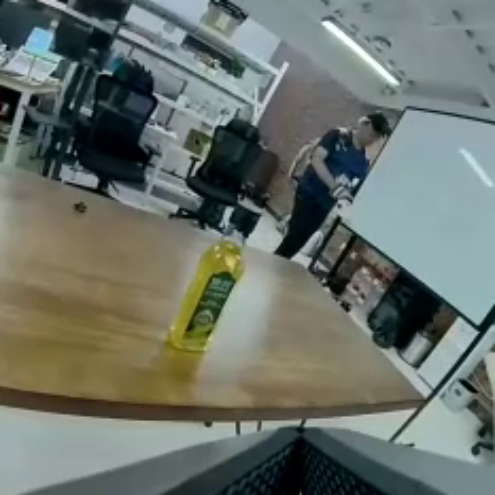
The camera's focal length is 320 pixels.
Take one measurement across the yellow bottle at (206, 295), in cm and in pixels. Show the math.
Real size ≈ 16.2 cm
Edge pixels: (181, 347), (236, 236)
Size in pixels = √((236 - 181)² + (347 - 236)²) = 124 px
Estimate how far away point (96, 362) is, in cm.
30.9
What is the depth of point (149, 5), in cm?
249.1
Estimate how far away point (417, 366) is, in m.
2.87
